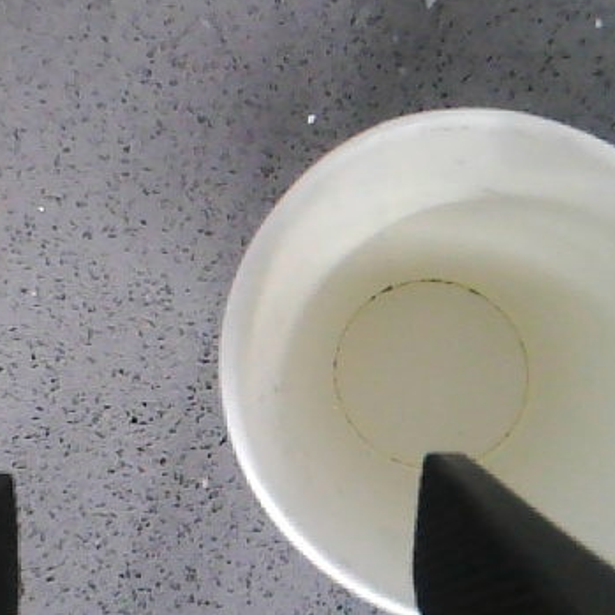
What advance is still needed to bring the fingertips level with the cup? 14.7 centimetres
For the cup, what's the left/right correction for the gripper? right: 7.6 centimetres
